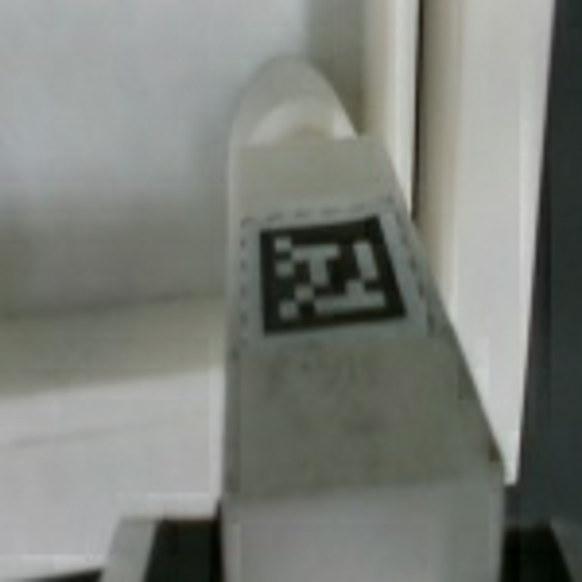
Q1. Need the closer of the spot at pixel [525, 64] and the spot at pixel [312, 568] to the camera. Format: JSON
A1. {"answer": "spot at pixel [312, 568]"}

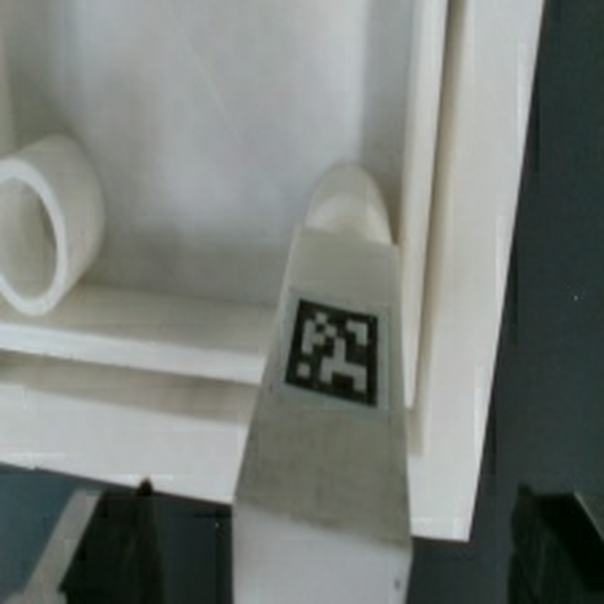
Q2. Need the closer of the tagged leg at [338, 378] and the round socket at [41, 230] to the camera. Format: JSON
A2. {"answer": "tagged leg"}

